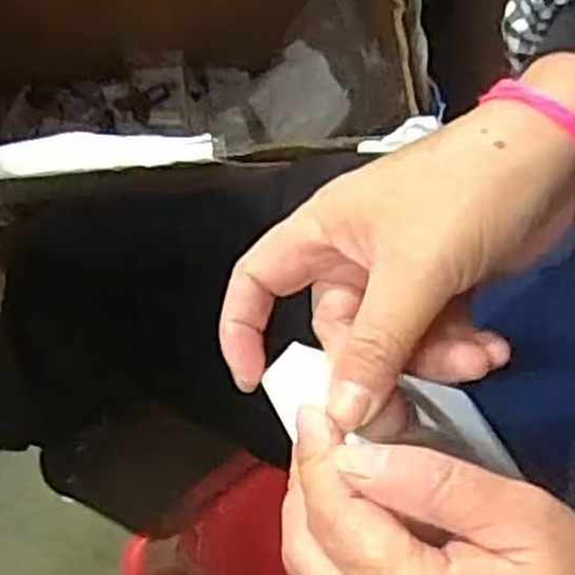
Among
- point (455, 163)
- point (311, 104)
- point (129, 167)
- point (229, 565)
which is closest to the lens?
point (455, 163)

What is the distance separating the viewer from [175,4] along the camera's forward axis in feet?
2.892

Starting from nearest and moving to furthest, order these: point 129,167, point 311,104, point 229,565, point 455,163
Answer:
point 455,163
point 229,565
point 129,167
point 311,104

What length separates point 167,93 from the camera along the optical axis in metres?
0.963

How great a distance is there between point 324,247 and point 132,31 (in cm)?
69.3

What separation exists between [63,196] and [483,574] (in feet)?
1.680

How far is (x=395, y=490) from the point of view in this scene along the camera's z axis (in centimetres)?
24.1

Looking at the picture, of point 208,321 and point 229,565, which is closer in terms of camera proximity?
point 229,565

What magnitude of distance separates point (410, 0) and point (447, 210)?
0.561 metres

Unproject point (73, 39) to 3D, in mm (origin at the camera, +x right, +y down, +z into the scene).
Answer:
(-225, -260, 899)

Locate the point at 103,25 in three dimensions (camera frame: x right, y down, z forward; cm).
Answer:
(-19.2, -27.1, 89.3)

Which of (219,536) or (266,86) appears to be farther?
(266,86)

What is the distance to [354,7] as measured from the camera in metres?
0.908

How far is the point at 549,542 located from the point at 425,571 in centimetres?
3.4

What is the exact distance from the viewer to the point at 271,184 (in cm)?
68.4

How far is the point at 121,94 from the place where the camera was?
3.166ft

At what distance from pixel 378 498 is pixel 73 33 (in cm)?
76.6

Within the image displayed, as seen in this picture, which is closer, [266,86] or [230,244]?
[230,244]

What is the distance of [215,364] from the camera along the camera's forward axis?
693mm

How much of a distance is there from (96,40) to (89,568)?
0.572 m

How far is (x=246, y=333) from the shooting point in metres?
0.294

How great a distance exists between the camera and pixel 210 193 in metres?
0.683

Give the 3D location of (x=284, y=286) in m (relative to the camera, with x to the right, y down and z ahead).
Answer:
(-0.001, 0.000, 0.298)
